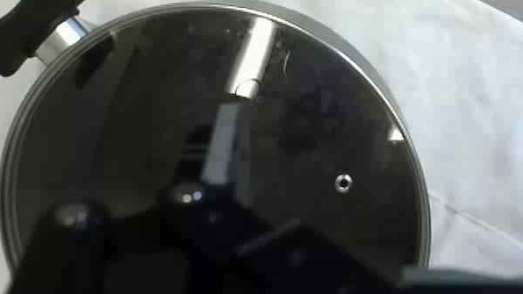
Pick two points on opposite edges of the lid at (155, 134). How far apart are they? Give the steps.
True size ≈ 21.8 cm
Edge pixels: (11, 131), (408, 141)
Size in the image = √((408 - 11)² + (141 - 131)²) = 397 px
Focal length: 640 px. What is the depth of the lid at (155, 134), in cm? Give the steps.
Distance = focal length × true size / size in the image = 640 × 21.8 / 397 = 35.1 cm
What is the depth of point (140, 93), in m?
0.352
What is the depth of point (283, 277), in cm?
8.8
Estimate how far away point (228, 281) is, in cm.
9.7
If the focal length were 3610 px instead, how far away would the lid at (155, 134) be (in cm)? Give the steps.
Distance = focal length × true size / size in the image = 3610 × 21.8 / 397 = 198.2 cm
